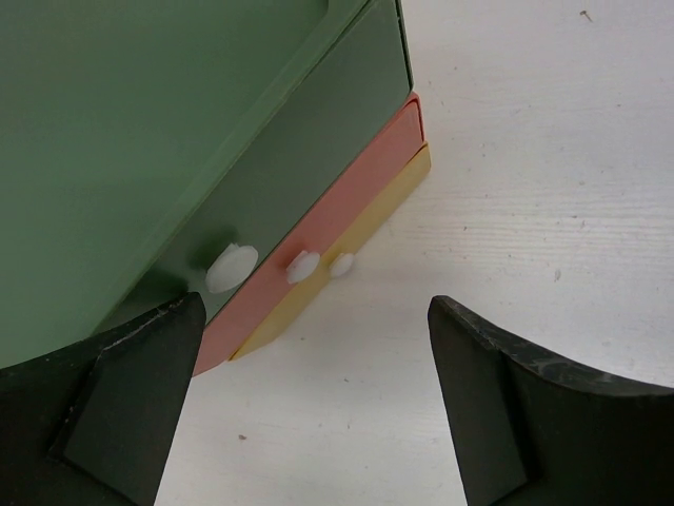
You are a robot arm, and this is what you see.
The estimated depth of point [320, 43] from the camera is 104mm.
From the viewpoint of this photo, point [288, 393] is 337mm away.
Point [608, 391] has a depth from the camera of 62mm.
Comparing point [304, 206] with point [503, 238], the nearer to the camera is point [304, 206].
